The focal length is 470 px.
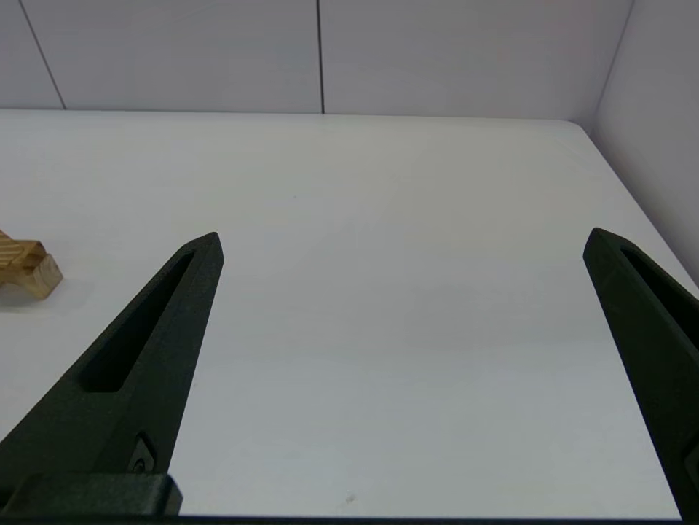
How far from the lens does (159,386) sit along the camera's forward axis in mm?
85

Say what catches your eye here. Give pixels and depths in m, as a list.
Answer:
- arched building block [41, 277]: 0.404 m

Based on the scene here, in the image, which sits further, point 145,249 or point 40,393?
point 145,249

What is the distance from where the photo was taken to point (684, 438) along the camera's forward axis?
81mm

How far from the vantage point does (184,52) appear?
24.73 inches

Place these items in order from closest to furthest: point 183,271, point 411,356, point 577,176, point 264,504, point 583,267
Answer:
1. point 183,271
2. point 264,504
3. point 411,356
4. point 583,267
5. point 577,176

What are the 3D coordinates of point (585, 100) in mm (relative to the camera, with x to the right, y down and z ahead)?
(322, -221, 633)

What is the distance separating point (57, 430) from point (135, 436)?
0.011 m

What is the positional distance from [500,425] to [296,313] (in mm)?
177

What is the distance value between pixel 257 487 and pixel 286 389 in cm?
6.9

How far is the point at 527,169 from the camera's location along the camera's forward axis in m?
0.556

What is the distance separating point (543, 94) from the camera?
63.1 centimetres

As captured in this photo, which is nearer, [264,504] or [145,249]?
[264,504]

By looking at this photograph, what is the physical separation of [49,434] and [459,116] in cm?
66.8

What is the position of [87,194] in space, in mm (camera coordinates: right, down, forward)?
(-298, -78, 540)

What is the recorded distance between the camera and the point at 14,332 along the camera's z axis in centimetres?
38.1

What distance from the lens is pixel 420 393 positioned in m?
0.326

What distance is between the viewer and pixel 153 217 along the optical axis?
50.2 cm
